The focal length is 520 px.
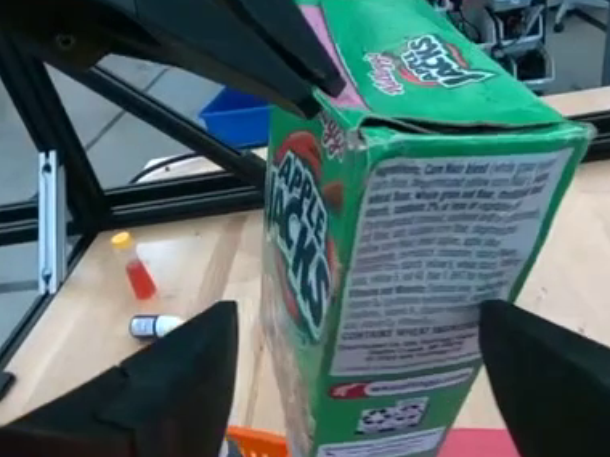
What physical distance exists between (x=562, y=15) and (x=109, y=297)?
12.548 feet

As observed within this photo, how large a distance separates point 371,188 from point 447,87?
0.097 ft

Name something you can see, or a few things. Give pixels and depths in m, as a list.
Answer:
- green box (410,212): 0.088 m

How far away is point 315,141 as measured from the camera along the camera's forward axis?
0.100 metres

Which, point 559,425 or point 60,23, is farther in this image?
point 60,23

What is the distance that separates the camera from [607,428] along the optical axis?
6.7 cm

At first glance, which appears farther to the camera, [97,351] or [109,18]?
[97,351]

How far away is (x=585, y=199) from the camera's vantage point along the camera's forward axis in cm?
47.1

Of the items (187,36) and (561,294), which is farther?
(561,294)

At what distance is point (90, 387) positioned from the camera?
6.8 centimetres

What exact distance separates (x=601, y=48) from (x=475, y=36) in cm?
139.2

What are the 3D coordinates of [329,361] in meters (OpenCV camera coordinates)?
(0.005, 0.027, 0.107)

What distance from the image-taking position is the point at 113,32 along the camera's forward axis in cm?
10.8

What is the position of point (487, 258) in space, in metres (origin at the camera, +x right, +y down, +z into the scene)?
(0.034, 0.006, 0.098)

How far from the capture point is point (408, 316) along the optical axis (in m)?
0.106

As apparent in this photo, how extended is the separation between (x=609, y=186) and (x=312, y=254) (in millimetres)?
470

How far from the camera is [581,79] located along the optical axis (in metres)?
2.677

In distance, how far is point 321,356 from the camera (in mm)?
108
